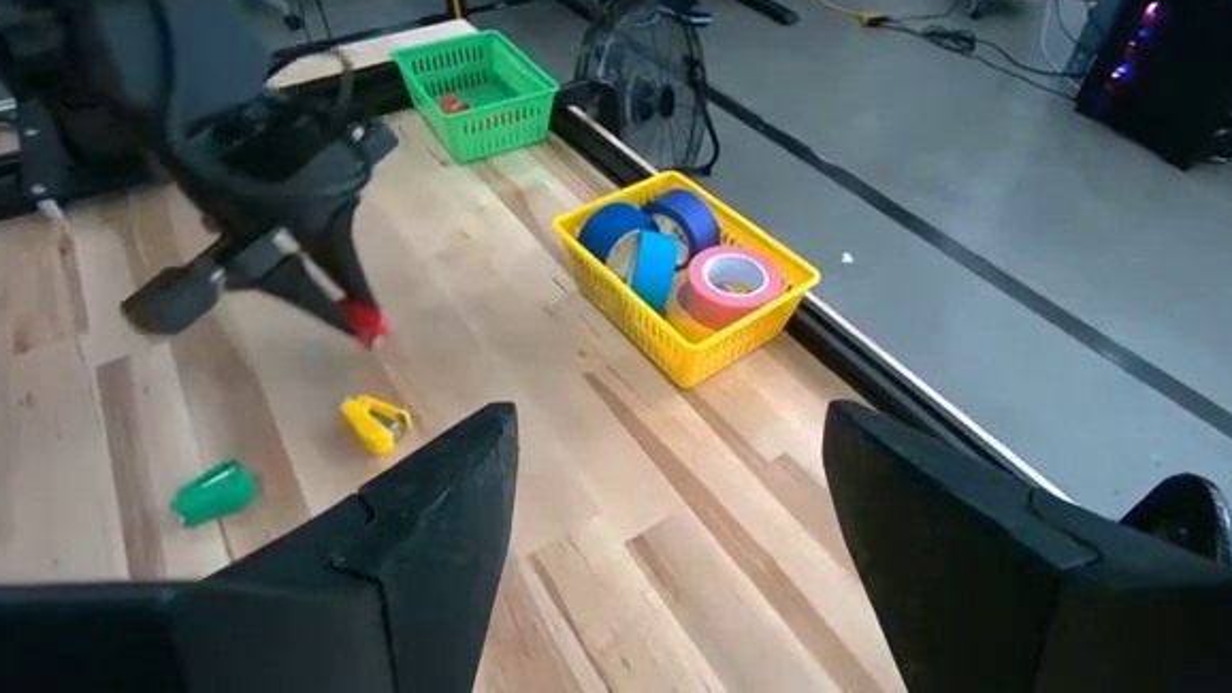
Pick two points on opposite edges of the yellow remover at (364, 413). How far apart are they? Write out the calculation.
Physical size ≈ 4.0 cm
Endpoints: (344, 398), (397, 438)
Size in pixels = √((397 - 344)² + (438 - 398)²) = 66 px
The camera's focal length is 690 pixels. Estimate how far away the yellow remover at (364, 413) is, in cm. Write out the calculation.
Depth = focal length × physical size / size in pixels = 690 × 4.0 / 66 = 41.8 cm
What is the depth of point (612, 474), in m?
0.399
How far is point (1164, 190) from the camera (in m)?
2.175
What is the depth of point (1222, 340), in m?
1.703
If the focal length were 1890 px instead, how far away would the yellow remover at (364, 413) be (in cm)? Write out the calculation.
Depth = focal length × physical size / size in pixels = 1890 × 4.0 / 66 = 114.5 cm
